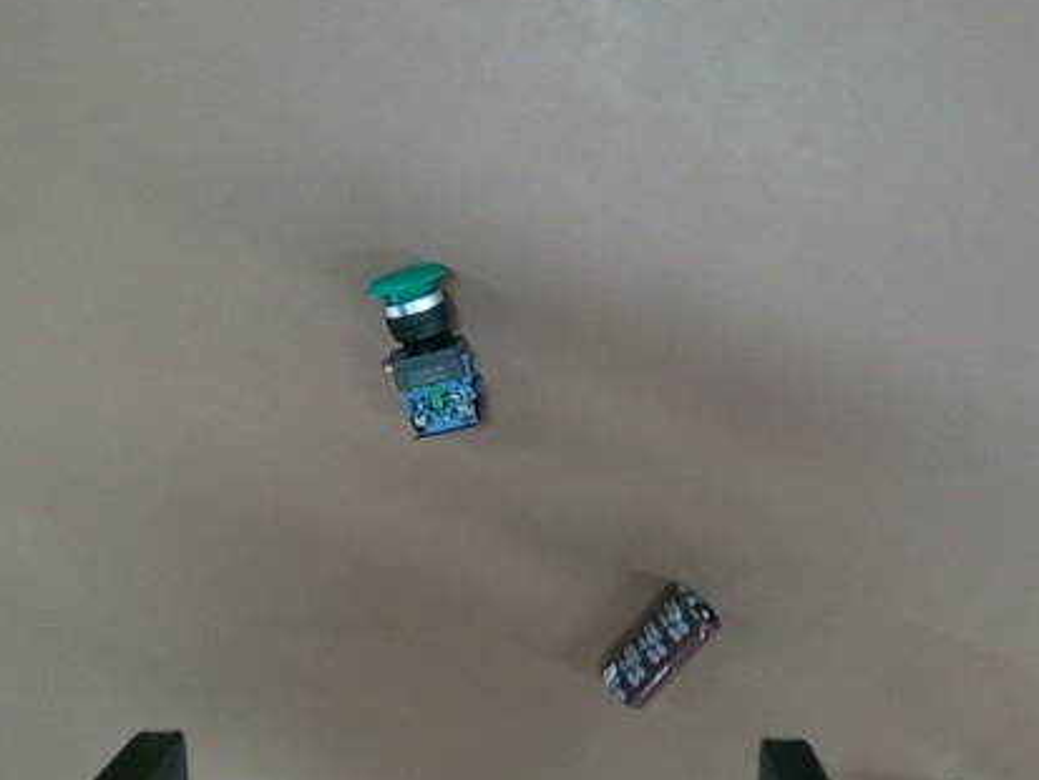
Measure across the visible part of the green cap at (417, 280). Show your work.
Actual size ≈ 3.6 cm
Opposite edges: (372, 296), (446, 271)
Apparent size = √((446 − 372)² + (296 − 271)²) = 78 px
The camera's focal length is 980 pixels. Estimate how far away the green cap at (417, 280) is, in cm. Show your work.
Distance from the camera = focal length × actual size / apparent size = 980 × 3.6 / 78 = 45.2 cm
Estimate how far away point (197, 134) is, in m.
0.467
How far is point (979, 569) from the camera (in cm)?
48.5
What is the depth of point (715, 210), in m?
0.454
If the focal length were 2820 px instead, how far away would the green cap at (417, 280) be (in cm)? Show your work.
Distance from the camera = focal length × actual size / apparent size = 2820 × 3.6 / 78 = 130.2 cm
